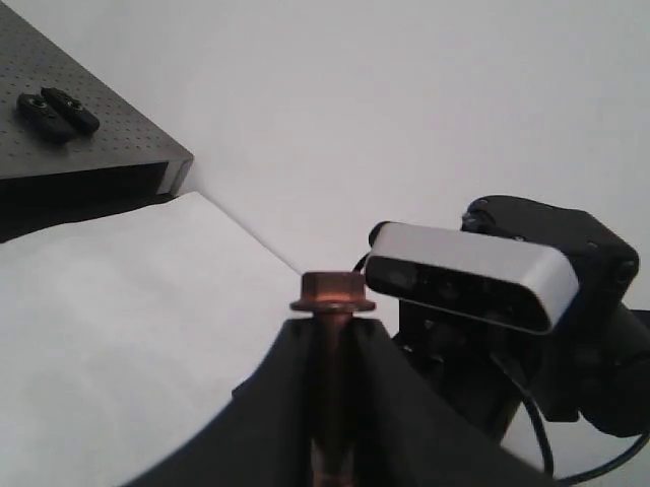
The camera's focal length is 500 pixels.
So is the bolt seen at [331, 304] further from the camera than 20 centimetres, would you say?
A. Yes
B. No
B
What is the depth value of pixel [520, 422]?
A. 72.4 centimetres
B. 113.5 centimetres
A
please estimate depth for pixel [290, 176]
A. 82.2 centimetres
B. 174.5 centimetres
A
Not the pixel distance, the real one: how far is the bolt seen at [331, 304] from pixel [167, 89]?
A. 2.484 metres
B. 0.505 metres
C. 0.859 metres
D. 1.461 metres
C
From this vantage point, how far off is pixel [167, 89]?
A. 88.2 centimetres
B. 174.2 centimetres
A
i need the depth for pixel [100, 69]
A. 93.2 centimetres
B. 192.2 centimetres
A
